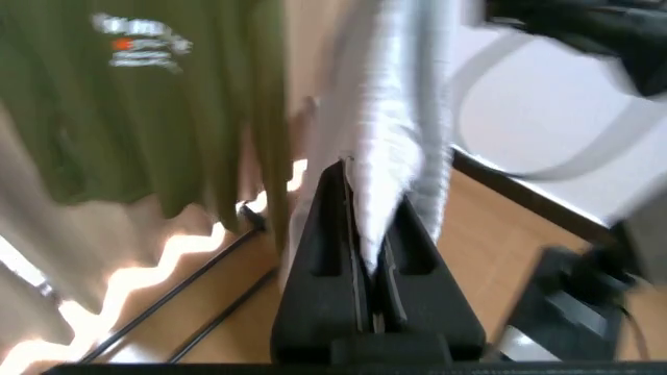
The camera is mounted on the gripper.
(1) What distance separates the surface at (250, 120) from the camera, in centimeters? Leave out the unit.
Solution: 54.4
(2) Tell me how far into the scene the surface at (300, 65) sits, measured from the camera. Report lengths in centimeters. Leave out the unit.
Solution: 104.7
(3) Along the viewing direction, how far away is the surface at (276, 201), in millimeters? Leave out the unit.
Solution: 639
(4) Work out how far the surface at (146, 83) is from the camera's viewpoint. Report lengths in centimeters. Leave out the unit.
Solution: 51.3
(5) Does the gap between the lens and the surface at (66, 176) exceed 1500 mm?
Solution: nope
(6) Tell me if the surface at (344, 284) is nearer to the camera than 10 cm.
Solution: yep
